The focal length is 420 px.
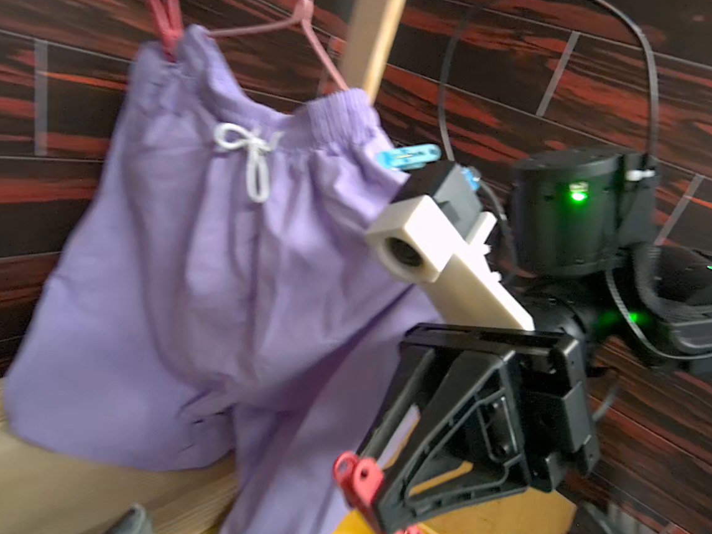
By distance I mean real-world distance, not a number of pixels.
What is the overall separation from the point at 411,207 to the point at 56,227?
0.50m

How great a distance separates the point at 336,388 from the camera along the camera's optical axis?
0.36m

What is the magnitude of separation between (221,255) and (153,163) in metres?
0.12

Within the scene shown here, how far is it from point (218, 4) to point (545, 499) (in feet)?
2.64

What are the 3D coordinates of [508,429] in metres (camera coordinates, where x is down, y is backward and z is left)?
(0.066, -0.178, -0.066)

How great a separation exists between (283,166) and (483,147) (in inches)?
17.63

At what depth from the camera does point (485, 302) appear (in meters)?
0.20

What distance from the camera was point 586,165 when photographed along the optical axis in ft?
0.73

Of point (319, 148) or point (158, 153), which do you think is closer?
point (319, 148)

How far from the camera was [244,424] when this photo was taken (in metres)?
0.45

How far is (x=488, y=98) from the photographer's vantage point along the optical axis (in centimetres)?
68.8

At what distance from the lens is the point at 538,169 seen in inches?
9.11

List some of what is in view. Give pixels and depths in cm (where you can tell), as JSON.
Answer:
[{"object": "blue clothespin", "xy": [410, 156]}, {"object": "pink clothespin", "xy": [163, 25], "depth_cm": 41.8}, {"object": "red clothespin", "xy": [358, 481], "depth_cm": 16.1}]

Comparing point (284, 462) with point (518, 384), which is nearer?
point (518, 384)

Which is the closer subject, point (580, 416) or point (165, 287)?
point (580, 416)

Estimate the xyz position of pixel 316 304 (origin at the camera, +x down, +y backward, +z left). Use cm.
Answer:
(3.2, -35.9, 3.4)

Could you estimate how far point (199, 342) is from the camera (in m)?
0.43

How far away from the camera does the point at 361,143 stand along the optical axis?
333 mm
